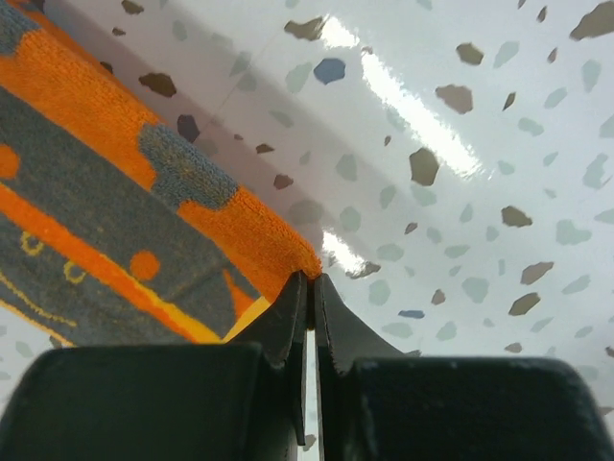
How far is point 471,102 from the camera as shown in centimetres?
19.2

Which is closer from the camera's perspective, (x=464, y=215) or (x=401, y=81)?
(x=401, y=81)

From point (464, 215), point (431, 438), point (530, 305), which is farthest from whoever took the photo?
point (530, 305)

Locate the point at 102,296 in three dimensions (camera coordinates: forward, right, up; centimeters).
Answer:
(23.9, -13.6, -3.8)

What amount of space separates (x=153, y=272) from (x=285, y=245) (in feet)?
0.407

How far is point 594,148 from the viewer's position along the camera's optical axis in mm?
197

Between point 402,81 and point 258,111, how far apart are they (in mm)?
75

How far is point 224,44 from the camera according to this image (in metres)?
0.186

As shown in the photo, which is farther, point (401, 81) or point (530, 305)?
point (530, 305)

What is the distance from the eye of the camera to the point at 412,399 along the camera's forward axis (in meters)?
0.031

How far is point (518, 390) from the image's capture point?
31 millimetres

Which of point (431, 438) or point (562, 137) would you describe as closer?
point (431, 438)

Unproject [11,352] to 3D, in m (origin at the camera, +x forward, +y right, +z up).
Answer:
(0.271, -0.220, -0.085)

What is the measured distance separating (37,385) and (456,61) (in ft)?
0.671

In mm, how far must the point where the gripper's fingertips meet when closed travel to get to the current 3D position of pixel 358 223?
80

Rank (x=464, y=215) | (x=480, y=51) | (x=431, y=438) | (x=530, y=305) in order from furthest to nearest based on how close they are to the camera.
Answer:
(x=530, y=305) > (x=464, y=215) > (x=480, y=51) > (x=431, y=438)

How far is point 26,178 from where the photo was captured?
21.2cm

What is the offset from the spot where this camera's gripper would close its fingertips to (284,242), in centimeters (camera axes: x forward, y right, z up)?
(-0.3, -1.0, 1.6)

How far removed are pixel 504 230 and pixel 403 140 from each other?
0.081 metres

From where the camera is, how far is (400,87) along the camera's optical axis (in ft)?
0.624

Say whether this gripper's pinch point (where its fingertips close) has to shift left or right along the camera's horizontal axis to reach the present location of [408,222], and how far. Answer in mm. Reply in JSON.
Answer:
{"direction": "right", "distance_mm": 55}

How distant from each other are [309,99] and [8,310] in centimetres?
24.8

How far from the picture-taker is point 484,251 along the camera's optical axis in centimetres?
22.4

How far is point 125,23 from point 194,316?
0.168m

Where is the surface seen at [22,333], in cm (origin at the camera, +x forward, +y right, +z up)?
(26.4, -20.7, -6.9)

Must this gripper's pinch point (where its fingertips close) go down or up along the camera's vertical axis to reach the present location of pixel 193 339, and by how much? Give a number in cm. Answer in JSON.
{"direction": "down", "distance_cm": 5.1}

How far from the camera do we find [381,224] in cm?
22.0
